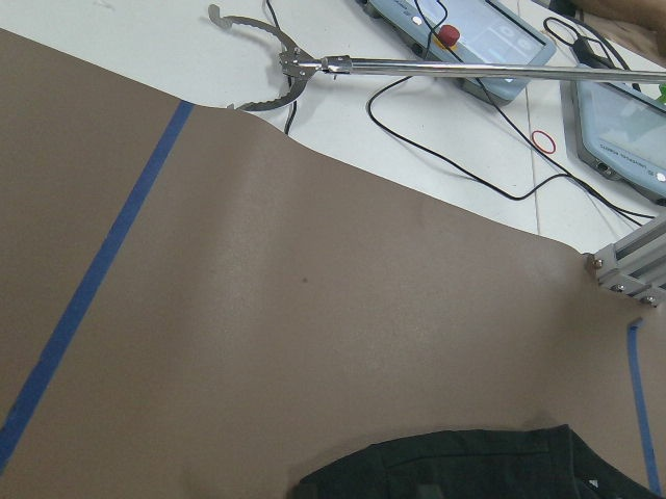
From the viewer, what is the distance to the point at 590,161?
27.51 inches

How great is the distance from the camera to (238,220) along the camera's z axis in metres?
0.330

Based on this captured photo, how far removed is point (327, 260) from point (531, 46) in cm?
62.2

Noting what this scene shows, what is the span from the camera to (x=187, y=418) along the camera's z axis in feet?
0.848

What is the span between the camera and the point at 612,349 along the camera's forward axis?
0.389 meters

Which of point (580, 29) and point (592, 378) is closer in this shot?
point (592, 378)

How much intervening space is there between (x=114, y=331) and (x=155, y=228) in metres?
0.071

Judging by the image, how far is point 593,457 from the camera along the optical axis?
0.321 metres

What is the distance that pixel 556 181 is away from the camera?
65.9 cm

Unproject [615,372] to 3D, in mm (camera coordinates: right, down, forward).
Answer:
(221, 94, 378)

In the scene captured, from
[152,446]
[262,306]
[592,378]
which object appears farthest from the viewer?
[592,378]

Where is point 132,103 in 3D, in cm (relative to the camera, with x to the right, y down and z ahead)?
(-14.4, -10.7, 34.8)

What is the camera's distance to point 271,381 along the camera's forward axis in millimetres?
284

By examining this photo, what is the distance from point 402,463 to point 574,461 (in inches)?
4.90

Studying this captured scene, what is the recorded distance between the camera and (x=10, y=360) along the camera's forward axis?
9.60 inches

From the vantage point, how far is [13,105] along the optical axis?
0.315 m

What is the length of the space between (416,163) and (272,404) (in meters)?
0.386

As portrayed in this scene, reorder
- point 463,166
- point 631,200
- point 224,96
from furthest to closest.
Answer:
point 631,200, point 463,166, point 224,96

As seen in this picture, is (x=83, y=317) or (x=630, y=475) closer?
(x=83, y=317)

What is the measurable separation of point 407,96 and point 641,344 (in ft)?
1.321

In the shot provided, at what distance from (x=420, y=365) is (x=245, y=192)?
0.170 meters

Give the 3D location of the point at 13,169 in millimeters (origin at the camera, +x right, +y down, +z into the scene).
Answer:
(-195, -50, 294)

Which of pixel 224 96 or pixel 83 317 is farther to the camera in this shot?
pixel 224 96
